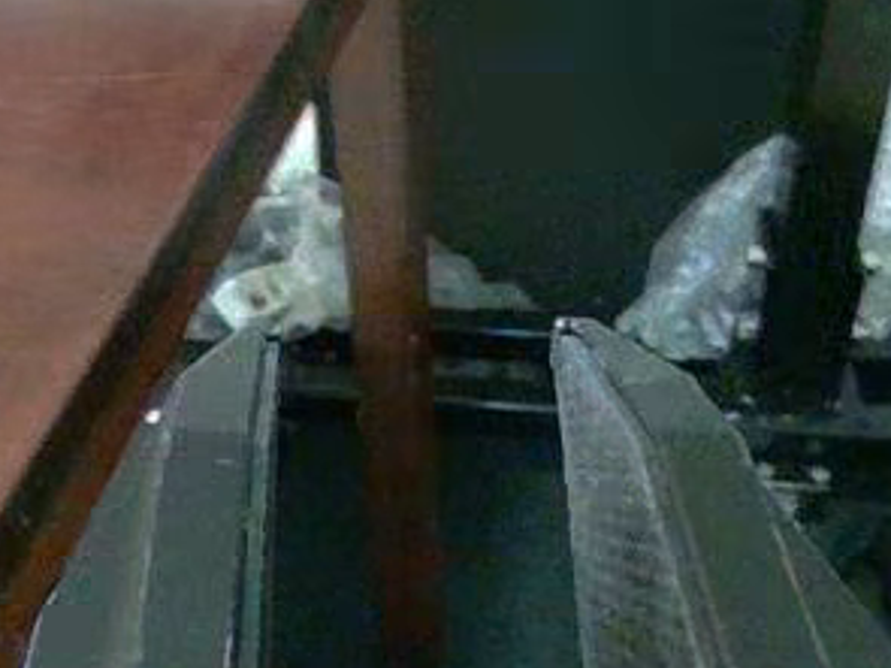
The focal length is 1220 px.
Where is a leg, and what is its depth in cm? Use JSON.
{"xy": [376, 125], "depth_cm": 63.5}
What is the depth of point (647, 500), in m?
0.081
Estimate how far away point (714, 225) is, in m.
0.934
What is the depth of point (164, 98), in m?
0.386
